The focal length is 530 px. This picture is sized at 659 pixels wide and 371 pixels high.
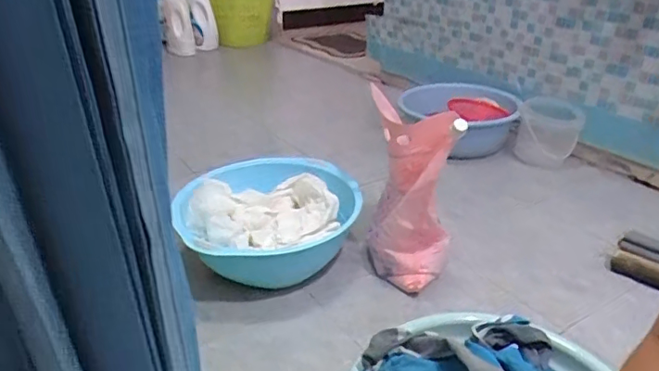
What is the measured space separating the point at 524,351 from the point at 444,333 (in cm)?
10.1

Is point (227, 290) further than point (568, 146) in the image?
No

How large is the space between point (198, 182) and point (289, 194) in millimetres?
182

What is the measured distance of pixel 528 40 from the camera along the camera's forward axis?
1433 millimetres

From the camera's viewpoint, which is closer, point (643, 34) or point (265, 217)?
point (265, 217)

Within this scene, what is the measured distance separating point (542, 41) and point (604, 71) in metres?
0.175

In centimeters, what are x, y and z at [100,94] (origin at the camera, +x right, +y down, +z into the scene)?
(-11.0, -4.4, 26.1)

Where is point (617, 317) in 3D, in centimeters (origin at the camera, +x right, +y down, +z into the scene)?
(48.8, 22.4, 88.5)

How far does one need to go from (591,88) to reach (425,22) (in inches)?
22.80

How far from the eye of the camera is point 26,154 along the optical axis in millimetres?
279

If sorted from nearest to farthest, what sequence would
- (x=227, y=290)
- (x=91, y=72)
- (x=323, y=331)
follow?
(x=91, y=72) → (x=323, y=331) → (x=227, y=290)

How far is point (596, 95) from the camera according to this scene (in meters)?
1.357

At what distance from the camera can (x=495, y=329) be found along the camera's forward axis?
26.32 inches

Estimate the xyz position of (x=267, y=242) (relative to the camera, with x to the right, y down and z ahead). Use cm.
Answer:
(-11.7, 10.8, 100.6)

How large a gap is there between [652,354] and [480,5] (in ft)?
4.518

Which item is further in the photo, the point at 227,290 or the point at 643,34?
the point at 643,34

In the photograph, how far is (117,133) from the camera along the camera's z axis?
27.4 cm

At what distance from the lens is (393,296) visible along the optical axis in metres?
0.946

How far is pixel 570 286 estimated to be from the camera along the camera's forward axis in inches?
38.89

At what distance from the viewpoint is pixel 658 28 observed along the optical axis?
46.84 inches

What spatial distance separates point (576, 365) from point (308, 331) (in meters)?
0.403

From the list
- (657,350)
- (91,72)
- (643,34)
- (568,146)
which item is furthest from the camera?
(568,146)

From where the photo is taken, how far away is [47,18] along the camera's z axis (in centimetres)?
23.7
